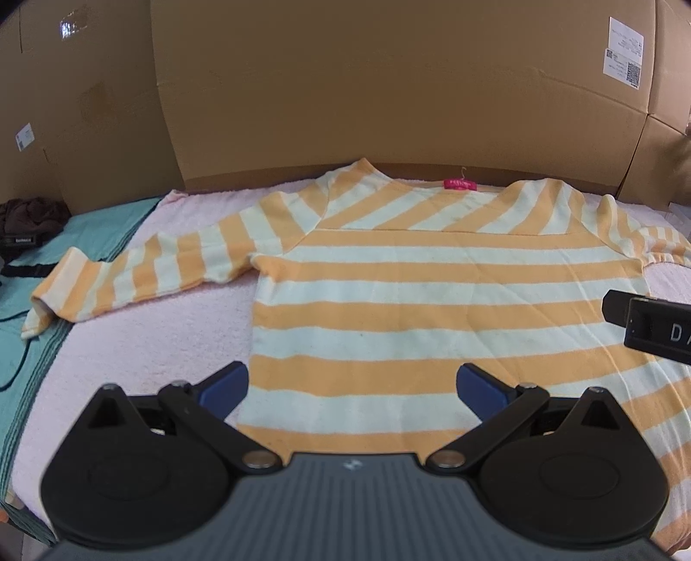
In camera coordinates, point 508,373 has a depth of 17.0 cm.
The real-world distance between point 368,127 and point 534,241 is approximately 21.0 cm.
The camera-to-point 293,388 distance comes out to 17.0 cm.
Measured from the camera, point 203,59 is 25.4 cm away.
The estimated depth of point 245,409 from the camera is 16.5 cm.
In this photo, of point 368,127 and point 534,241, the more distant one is point 368,127.
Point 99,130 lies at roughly 33.0 cm from the camera.
